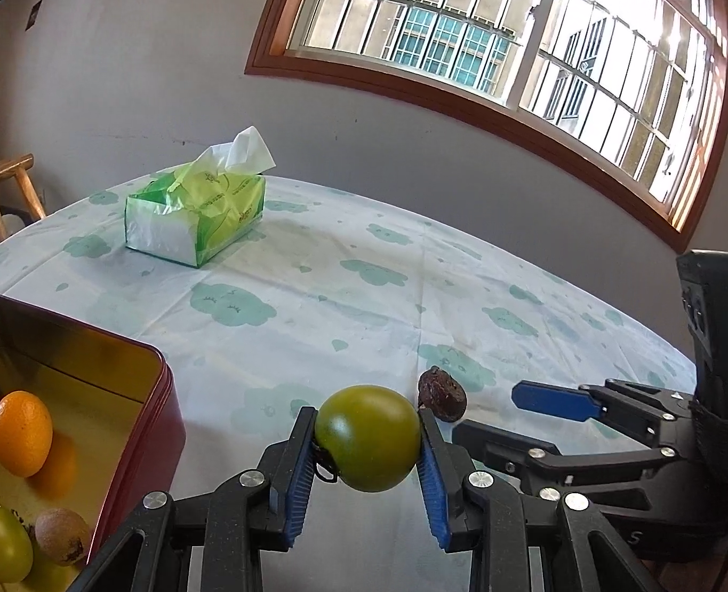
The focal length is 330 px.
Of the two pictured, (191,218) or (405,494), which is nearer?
(405,494)

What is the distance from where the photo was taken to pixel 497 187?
0.815 m

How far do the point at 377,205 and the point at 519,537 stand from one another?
0.529 metres

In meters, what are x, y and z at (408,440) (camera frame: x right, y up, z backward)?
(0.014, -0.045, -0.095)

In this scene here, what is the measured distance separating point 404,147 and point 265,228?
605 millimetres

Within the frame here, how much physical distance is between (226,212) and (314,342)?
5.75 inches

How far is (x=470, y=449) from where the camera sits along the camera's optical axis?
137mm

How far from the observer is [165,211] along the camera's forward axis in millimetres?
235

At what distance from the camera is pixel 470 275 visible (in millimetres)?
401

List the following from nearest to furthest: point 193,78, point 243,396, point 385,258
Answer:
point 243,396, point 385,258, point 193,78

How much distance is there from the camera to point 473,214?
0.862 meters

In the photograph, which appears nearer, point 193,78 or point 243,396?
point 243,396

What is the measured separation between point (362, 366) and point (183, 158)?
3.454 feet

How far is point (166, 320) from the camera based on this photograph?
19.5 centimetres

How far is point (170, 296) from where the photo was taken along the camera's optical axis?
0.217 m

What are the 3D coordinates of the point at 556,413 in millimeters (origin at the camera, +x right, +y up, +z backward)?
(117, -68, -165)

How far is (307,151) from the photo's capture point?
0.858m

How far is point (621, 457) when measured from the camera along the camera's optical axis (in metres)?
0.088

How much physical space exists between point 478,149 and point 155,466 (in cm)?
91.2

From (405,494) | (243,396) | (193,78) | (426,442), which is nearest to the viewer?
(426,442)

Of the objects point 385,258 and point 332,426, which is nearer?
point 332,426

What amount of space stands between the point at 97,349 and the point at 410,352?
0.668 ft

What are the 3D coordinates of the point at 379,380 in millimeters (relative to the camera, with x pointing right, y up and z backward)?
(10, -54, -206)
